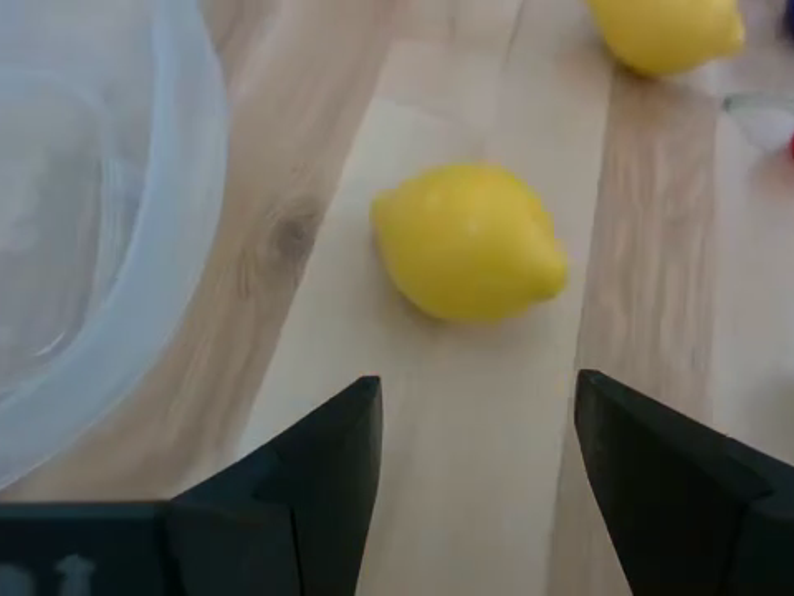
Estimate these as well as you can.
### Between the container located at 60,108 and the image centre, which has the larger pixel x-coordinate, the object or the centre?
The centre

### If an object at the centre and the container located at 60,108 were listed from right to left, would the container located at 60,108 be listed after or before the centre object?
After

